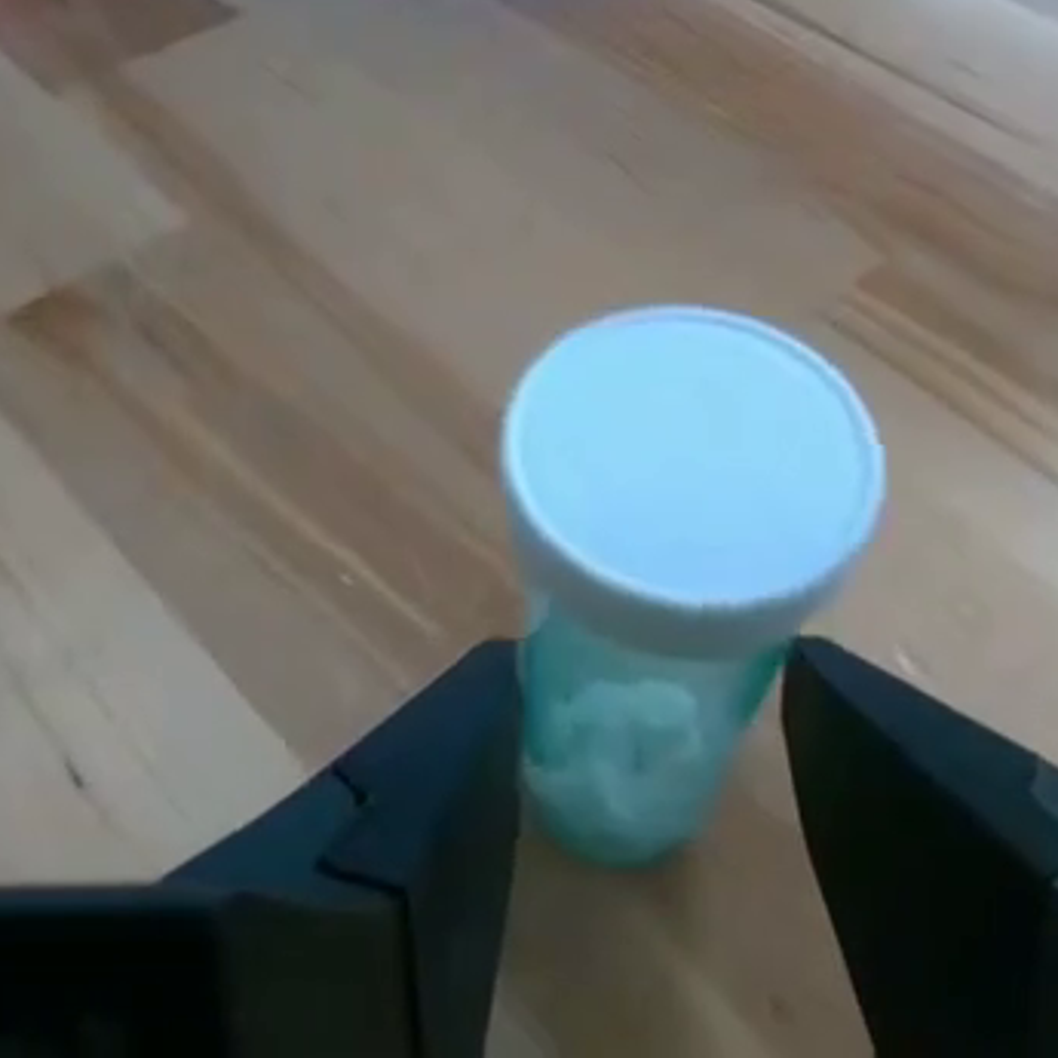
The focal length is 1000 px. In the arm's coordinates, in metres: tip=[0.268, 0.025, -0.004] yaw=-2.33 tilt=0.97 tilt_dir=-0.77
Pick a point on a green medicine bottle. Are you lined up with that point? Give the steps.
Green medicine bottle: at (682, 614)
Going straight down, the gripper lands at: (669, 676)
Gap right in the picture ≈ -0.002 m
Gap up in the picture ≈ -0.013 m (measured in the arm's xy plane; from this camera angle, the point appears above the landing spot)
Picture right, in the arm's axes = (cos(yaw), sin(yaw)) = (cos(-2.33), sin(-2.33)) = (-0.688, -0.725)
Picture up, in the arm's axes = (-sin(yaw), cos(yaw)) = (0.725, -0.688)
Move = gap right · picture right + gap up · picture up = -0.002 · (-0.688, -0.725) + (-0.013) · (0.725, -0.688) = (-0.008, 0.010) m
New position = tip + move = (0.268, 0.025) + (-0.008, 0.010) = (0.260, 0.035) m
Length of the move = √((-0.008)² + 0.010²) = 0.013 m
Lined up (within 0.02 m)? 0.013 < 0.02, so yes
